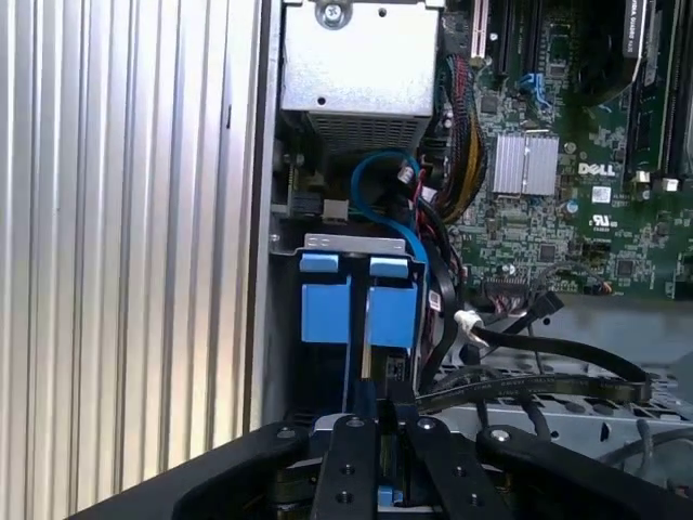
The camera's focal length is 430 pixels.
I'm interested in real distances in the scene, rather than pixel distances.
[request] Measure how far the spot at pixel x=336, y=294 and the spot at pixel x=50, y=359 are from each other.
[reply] That's roughly 0.311 m.
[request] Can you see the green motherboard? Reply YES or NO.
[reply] YES
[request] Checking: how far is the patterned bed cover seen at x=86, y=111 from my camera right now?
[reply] I can't find the patterned bed cover in this picture.
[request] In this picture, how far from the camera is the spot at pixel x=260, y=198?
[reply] 0.175 m from the camera.
